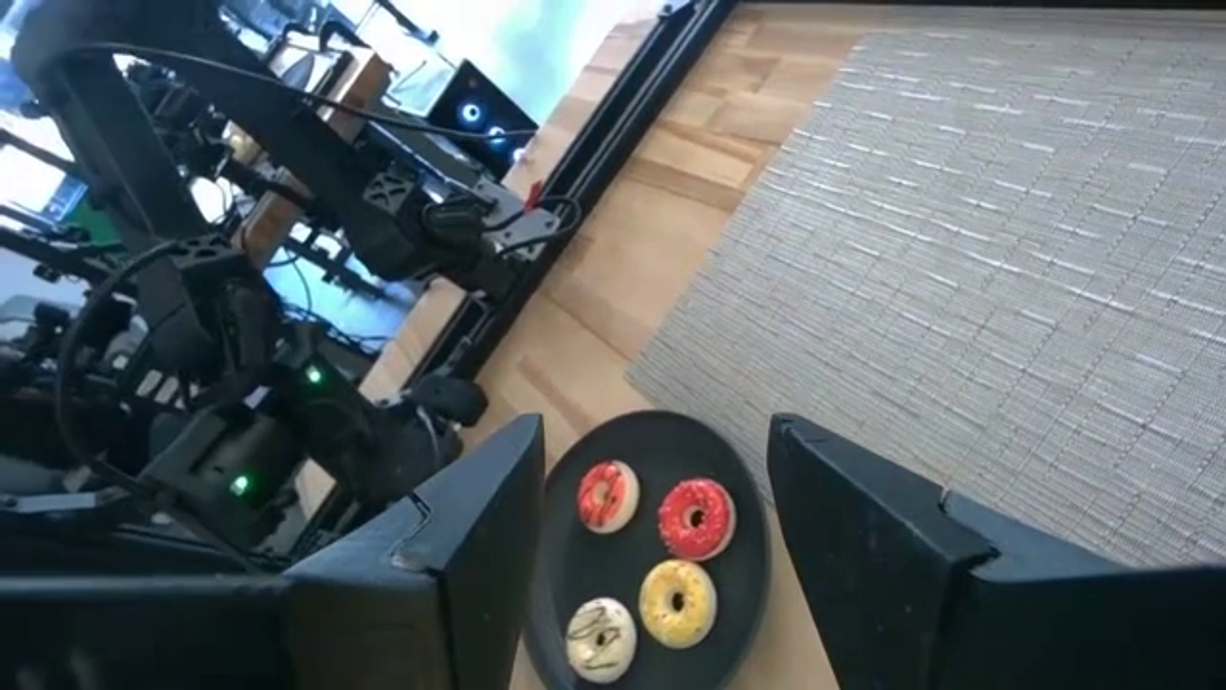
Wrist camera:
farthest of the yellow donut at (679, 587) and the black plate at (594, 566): the black plate
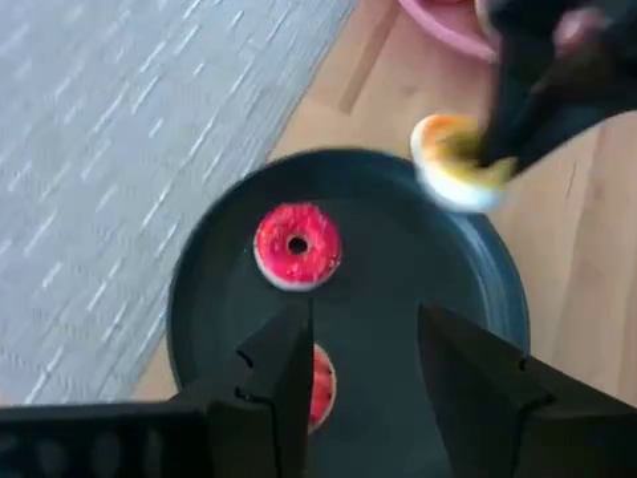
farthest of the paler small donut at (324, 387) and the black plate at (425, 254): the black plate
